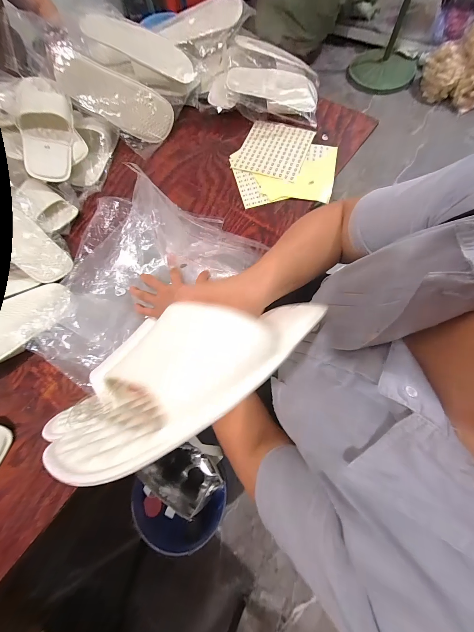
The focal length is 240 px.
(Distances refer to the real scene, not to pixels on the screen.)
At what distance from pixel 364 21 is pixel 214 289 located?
2703 millimetres

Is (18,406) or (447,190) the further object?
(18,406)

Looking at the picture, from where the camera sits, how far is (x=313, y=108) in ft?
1.978

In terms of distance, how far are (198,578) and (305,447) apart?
0.980 meters

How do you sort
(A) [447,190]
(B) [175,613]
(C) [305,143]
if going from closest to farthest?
(A) [447,190]
(C) [305,143]
(B) [175,613]

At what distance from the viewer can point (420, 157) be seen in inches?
60.48

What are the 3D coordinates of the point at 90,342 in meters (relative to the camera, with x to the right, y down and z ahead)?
(-0.262, 0.047, 0.424)

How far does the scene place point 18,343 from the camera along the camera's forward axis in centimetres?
41.8

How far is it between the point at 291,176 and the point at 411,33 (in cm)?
216.5

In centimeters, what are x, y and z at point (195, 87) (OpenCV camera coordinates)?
(-10.7, -58.6, 61.0)

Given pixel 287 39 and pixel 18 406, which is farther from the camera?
pixel 287 39

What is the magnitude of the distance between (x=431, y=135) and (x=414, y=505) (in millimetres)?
2233

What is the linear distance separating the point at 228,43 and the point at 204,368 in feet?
2.854

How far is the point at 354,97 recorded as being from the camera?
165.3 centimetres

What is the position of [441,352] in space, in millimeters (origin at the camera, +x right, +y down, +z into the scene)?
(135, 24, 157)

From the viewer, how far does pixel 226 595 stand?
2.614ft

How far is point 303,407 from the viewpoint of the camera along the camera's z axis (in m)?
0.254

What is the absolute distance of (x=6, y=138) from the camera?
554mm

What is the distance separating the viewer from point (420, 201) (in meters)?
0.239

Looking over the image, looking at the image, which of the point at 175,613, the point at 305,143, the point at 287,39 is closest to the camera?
the point at 305,143

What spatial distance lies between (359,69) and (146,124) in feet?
6.544

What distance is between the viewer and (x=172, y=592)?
750mm

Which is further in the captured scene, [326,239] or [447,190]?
[326,239]
